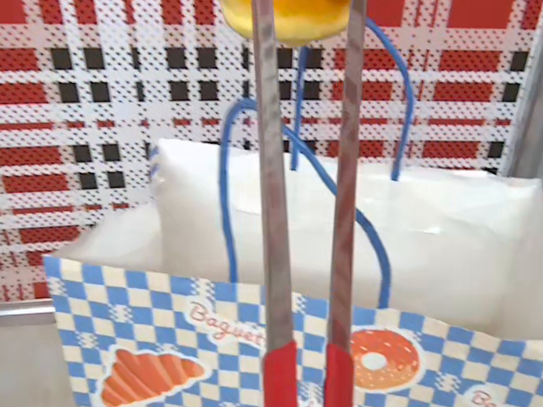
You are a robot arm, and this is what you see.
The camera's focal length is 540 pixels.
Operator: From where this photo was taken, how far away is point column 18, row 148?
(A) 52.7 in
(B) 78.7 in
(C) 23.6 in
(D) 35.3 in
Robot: C
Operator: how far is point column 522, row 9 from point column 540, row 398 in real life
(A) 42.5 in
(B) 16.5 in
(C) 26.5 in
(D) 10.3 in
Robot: B
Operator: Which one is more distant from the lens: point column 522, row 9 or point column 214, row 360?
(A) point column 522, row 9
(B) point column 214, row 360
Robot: A
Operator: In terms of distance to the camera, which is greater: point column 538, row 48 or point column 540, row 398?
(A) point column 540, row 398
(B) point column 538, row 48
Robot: B
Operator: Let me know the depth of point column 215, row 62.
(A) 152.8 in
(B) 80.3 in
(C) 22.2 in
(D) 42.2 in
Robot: C
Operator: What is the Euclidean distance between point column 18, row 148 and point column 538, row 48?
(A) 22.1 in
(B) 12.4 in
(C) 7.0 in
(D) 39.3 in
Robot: A
